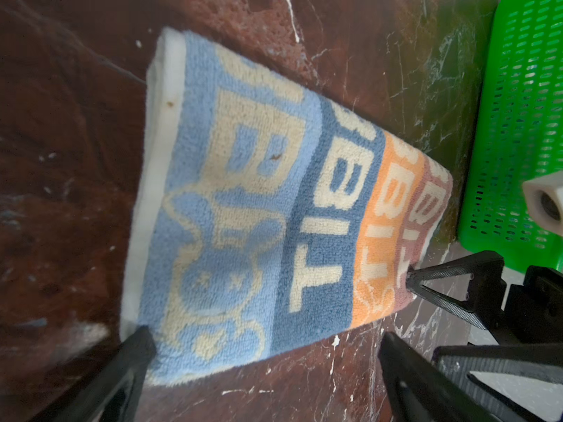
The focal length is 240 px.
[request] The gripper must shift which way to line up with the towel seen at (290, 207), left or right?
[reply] right
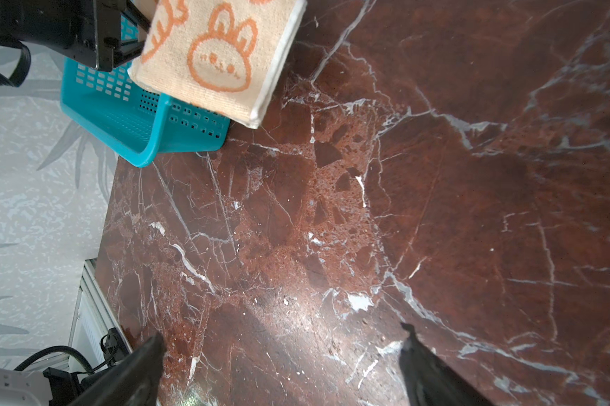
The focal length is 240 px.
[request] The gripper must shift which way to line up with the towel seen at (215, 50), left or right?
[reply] left
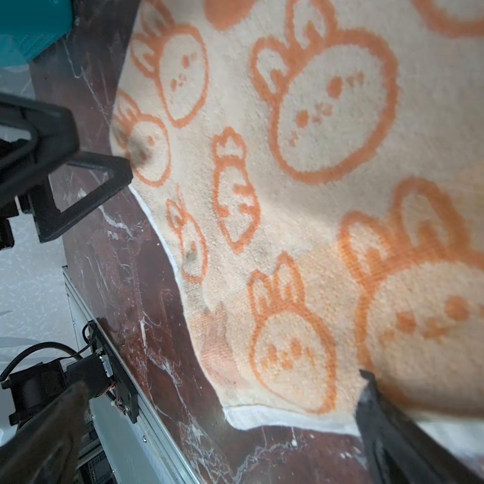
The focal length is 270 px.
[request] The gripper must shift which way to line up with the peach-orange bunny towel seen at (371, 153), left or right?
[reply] right
